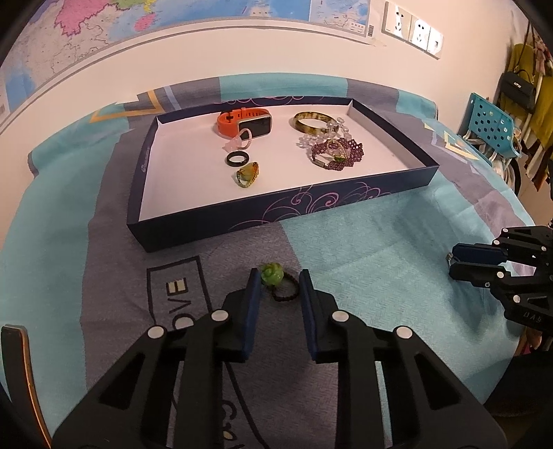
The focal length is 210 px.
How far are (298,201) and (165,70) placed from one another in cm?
32.5

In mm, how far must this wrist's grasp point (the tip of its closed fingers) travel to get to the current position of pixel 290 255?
19

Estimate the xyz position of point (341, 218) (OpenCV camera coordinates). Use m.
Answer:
(0.051, -0.004, 0.166)

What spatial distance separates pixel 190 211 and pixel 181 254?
35 mm

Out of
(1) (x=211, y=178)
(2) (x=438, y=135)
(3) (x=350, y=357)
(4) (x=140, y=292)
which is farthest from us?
(2) (x=438, y=135)

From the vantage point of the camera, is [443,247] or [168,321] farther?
[443,247]

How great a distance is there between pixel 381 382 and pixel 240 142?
0.242 meters

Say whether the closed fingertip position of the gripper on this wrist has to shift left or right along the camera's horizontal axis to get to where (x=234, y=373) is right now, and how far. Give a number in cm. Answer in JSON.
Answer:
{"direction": "left", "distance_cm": 2.3}

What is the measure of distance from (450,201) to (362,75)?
34.3 cm

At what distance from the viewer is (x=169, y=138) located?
0.737 feet

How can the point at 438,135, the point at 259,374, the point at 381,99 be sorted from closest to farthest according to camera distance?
the point at 259,374 → the point at 438,135 → the point at 381,99

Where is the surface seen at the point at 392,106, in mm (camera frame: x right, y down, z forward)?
(283, -291, 417)

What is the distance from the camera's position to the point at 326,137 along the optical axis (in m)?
0.235

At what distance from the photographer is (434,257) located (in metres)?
0.146

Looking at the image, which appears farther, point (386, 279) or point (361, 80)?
point (361, 80)

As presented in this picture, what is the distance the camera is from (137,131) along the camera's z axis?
0.241 metres

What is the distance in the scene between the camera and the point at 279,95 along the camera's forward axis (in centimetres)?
33.3

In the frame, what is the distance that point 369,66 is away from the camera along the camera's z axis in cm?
34.4

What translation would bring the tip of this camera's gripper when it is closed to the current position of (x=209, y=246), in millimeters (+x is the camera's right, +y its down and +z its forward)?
(-47, -19, 10)

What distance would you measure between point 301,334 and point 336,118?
0.298 m

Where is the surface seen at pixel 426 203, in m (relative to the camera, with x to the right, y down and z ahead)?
(0.158, -0.020, 0.187)

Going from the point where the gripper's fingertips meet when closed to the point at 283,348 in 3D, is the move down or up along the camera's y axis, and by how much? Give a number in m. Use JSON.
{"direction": "down", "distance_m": 0.035}

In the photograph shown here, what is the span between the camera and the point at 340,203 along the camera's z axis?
0.558 feet

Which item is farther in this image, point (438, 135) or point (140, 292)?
point (438, 135)

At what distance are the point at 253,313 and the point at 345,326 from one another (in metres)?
0.040

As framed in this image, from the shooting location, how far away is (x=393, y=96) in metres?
0.398

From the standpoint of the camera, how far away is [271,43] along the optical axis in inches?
10.66
